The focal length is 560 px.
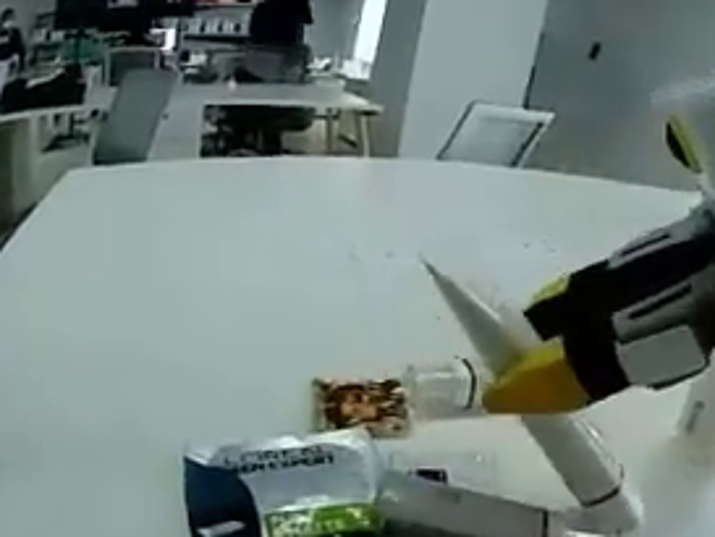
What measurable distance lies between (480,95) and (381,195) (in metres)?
2.412

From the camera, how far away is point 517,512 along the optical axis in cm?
23.9

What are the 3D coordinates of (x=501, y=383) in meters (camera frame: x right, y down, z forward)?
(0.060, 0.048, 0.223)

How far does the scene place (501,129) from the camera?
4.632ft

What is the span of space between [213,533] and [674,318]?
23.9 centimetres

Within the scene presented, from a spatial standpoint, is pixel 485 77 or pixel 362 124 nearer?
pixel 362 124

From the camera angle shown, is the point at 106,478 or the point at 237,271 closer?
the point at 106,478

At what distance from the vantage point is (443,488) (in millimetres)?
252

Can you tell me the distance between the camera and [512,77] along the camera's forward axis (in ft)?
10.026

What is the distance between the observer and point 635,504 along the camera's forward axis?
23.5cm

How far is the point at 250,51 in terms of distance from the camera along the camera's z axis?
12.103ft

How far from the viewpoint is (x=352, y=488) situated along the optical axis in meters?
0.293

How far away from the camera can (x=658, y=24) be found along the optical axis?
2.848m

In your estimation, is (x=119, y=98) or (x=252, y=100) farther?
(x=252, y=100)

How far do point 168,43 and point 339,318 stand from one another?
514.1 centimetres

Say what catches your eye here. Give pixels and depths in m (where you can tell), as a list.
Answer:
- small gold packet [360, 402]: 0.375 m
- tube [467, 313]: 0.240 m
- clear bottle [483, 530]

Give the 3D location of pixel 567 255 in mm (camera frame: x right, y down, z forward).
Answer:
(282, -21, 713)

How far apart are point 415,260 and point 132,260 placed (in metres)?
0.329
